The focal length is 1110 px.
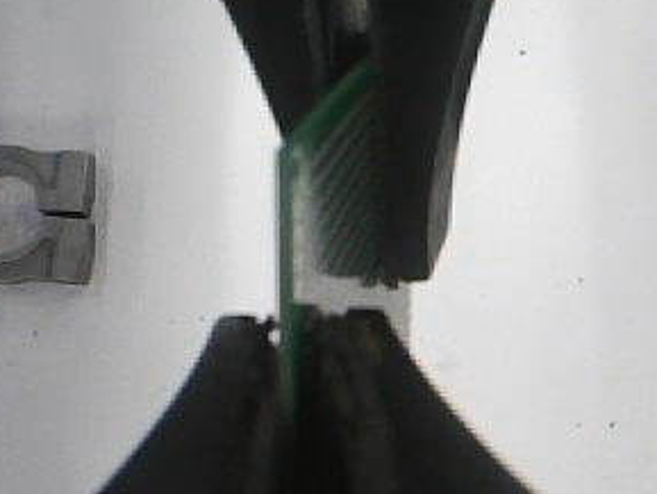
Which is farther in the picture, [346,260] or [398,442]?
[346,260]

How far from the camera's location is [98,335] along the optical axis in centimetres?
32.9

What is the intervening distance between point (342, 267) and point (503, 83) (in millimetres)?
228

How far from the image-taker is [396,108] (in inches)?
5.21

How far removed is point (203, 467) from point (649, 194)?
27.3 centimetres

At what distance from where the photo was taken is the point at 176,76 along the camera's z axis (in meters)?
0.343

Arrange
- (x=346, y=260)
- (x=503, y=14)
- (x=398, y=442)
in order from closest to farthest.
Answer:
(x=398, y=442) → (x=346, y=260) → (x=503, y=14)

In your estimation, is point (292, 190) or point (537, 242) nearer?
point (292, 190)

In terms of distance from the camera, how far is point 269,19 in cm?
13.0

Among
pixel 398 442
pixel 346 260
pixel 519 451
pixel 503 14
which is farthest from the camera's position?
pixel 503 14

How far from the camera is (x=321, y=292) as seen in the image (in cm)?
11.9

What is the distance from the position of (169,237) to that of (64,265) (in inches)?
1.27

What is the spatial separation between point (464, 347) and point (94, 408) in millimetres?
108

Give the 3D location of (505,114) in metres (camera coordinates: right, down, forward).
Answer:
(0.055, -0.041, 0.342)

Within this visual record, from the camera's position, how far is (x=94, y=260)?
33.3 centimetres

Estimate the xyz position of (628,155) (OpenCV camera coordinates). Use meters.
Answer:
(0.091, -0.028, 0.340)

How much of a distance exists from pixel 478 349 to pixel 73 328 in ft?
0.388

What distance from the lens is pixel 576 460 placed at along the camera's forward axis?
0.325 metres

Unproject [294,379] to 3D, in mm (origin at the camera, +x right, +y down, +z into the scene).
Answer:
(-3, 12, 108)

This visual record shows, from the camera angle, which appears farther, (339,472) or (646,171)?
(646,171)

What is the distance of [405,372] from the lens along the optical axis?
10.7 centimetres

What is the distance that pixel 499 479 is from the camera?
8.7cm
